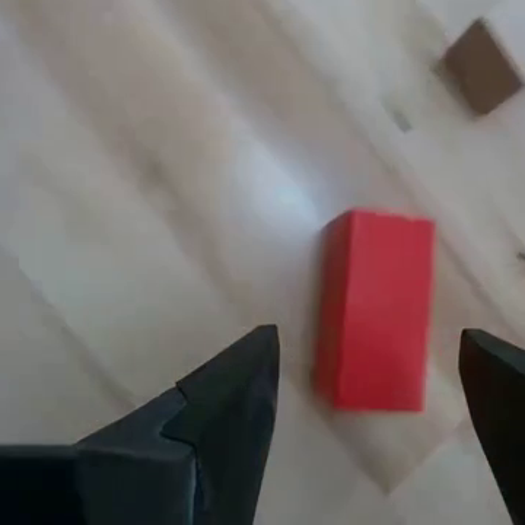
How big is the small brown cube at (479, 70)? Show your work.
Real size ≈ 2.9 cm
Edge pixels: (457, 39), (502, 102)
Apparent size = √((502 - 457)² + (102 - 39)²) = 77 px
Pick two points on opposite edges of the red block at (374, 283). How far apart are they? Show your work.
Real size ≈ 6.0 cm
Edge pixels: (366, 412), (380, 211)
Apparent size = √((380 - 366)² + (412 - 211)²) = 201 px
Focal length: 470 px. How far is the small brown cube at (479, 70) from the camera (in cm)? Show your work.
Depth = focal length × real size / apparent size = 470 × 2.9 / 77 = 17.7 cm
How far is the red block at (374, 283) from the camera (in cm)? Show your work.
Depth = focal length × real size / apparent size = 470 × 6.0 / 201 = 14.0 cm
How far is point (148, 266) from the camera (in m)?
0.153
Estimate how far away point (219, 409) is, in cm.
6.7
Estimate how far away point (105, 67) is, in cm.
15.4
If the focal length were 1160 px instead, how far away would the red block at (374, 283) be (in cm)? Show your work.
Depth = focal length × real size / apparent size = 1160 × 6.0 / 201 = 34.6 cm
